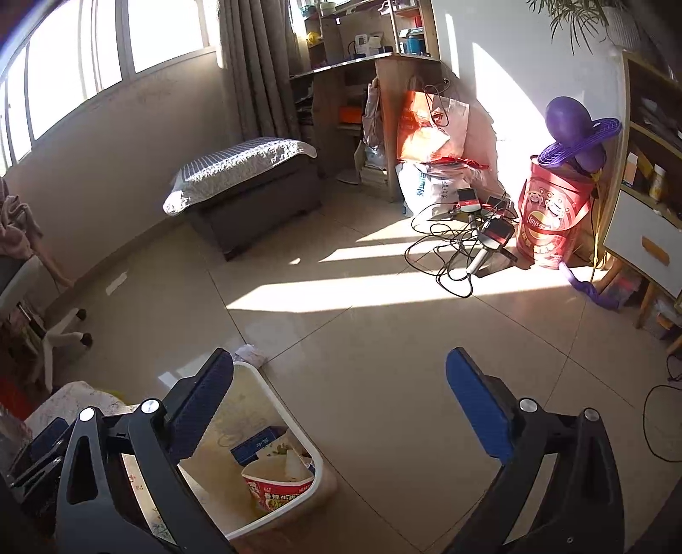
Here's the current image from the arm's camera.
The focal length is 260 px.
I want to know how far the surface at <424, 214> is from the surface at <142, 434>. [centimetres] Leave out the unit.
110.1
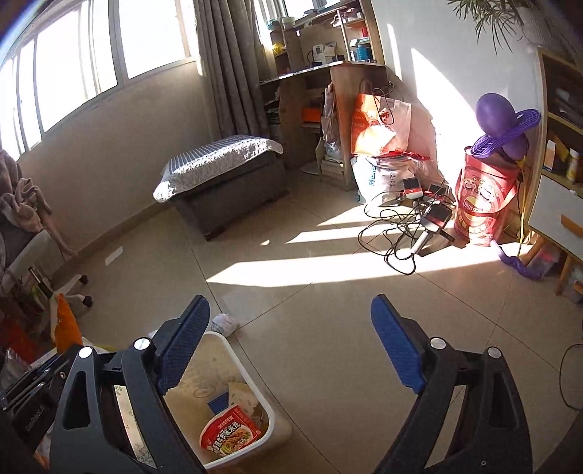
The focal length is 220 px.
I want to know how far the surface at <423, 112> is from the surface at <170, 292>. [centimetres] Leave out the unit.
142.7
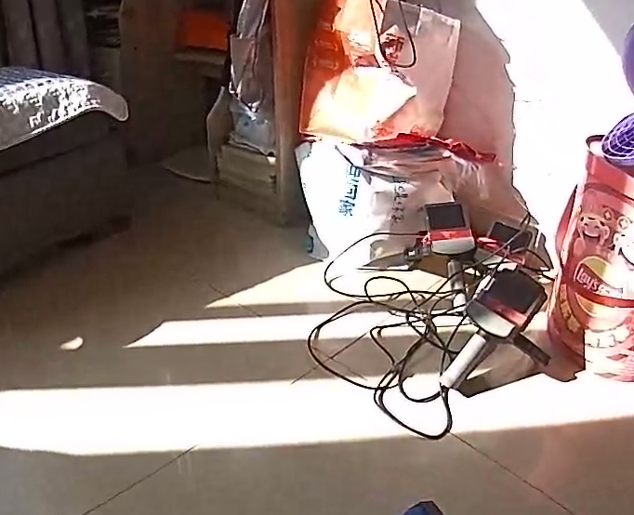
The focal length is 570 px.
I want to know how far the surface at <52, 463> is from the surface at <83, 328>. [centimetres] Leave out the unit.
30.8
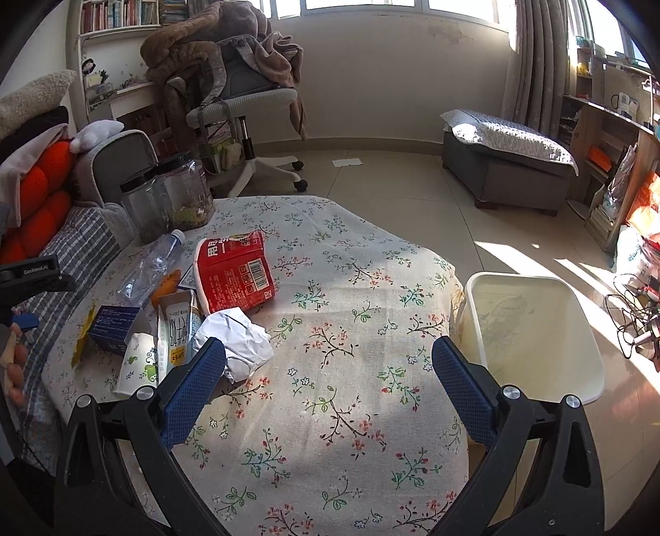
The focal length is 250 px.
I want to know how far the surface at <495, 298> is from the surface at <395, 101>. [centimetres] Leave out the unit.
157.9
